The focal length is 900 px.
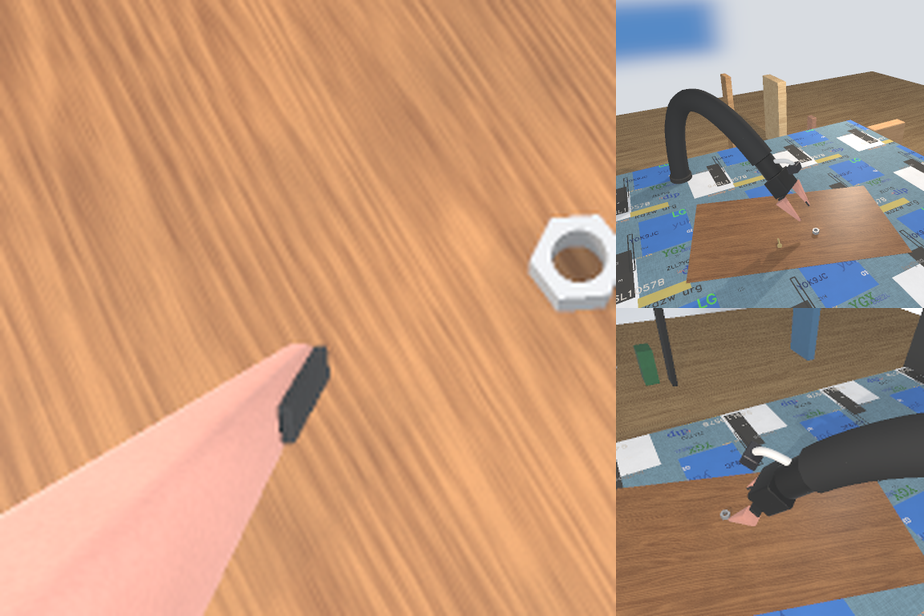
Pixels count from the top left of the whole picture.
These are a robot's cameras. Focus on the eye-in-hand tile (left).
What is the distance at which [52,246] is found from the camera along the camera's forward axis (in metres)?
0.232

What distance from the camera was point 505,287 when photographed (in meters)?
0.205

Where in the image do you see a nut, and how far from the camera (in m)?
(586, 240), 0.199 m

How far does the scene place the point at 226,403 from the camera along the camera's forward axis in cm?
12.4

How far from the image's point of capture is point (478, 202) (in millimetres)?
213

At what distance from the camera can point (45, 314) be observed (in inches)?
8.95
